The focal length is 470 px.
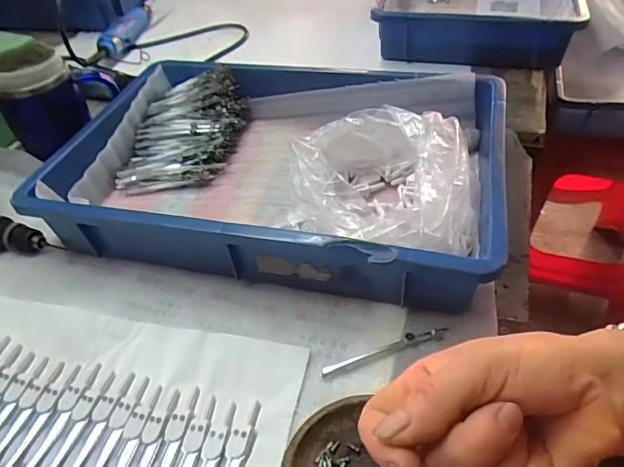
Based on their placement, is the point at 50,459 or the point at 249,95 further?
the point at 249,95

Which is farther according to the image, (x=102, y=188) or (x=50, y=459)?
(x=102, y=188)

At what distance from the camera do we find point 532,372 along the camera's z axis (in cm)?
21.0

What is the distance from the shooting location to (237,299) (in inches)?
16.65

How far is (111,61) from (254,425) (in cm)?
70.0

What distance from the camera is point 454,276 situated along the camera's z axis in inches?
13.44

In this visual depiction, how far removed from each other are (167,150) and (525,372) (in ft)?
1.56

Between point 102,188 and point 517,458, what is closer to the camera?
point 517,458

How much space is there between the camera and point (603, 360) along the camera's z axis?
0.23 meters

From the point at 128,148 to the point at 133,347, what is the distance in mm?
270

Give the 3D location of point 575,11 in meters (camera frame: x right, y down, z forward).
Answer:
(0.354, -0.299, 0.637)

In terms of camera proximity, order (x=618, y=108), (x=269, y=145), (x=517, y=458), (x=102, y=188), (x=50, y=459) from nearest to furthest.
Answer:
1. (x=517, y=458)
2. (x=50, y=459)
3. (x=102, y=188)
4. (x=269, y=145)
5. (x=618, y=108)

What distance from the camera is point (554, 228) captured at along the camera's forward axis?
4.554ft

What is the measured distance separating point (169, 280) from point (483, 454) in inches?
12.98

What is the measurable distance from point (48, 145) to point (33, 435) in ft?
1.20

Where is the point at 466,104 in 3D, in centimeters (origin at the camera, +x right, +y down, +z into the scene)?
(17.1, -14.3, 52.3)

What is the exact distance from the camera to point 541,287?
1079mm

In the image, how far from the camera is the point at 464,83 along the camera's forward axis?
51.8 cm

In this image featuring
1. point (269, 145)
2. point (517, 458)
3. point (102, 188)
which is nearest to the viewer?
point (517, 458)

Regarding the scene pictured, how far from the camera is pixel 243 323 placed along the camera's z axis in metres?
0.40

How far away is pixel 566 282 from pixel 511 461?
0.99m

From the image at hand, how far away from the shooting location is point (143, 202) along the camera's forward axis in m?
0.53

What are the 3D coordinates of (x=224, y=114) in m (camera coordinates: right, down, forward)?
(-0.107, -0.146, 0.585)
